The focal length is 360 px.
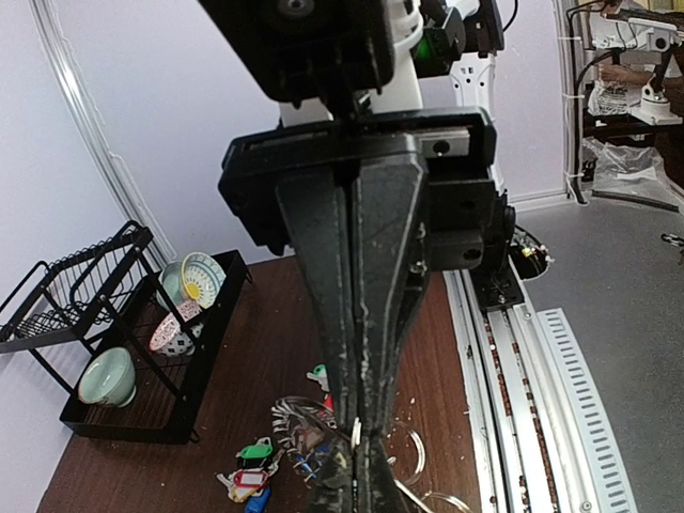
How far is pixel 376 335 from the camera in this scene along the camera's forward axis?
3.60 inches

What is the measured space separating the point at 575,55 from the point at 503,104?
178 millimetres

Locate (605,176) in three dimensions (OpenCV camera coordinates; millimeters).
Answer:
(574, -205, 662)

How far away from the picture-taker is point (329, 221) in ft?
0.331

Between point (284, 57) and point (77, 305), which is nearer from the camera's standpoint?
point (284, 57)

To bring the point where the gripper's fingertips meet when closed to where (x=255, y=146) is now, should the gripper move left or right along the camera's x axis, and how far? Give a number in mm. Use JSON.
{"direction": "left", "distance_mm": 35}

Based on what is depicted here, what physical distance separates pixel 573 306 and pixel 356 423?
19.09 inches

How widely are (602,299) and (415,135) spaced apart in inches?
19.09

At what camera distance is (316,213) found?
0.336 feet

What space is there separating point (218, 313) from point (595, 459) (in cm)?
58.9

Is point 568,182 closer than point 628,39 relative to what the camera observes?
No

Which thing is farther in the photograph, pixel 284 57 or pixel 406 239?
pixel 406 239

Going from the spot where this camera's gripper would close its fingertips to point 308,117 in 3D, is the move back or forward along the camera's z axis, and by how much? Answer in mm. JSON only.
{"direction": "forward", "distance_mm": 27}

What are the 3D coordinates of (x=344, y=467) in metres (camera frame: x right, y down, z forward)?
(-0.002, 0.046, 0.074)

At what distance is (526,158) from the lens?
2.150 ft

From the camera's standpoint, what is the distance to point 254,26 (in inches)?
2.37

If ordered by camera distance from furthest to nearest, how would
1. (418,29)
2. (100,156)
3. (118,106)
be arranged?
(100,156)
(118,106)
(418,29)

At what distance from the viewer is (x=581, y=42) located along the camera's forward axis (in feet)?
1.562

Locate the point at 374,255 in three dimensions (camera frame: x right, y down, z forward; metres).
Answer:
(0.006, -0.003, 0.095)

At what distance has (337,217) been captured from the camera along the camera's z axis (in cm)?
10.1

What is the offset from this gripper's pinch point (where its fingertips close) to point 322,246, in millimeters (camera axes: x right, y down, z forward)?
(-9, -58, 6)

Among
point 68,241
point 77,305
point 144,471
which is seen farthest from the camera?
point 68,241

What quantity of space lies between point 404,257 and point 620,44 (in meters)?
0.748

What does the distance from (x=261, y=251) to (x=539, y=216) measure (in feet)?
2.006

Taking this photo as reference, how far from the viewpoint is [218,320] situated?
0.589 metres

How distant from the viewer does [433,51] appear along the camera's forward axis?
18.5 centimetres

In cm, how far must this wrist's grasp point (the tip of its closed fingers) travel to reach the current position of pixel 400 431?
33.5
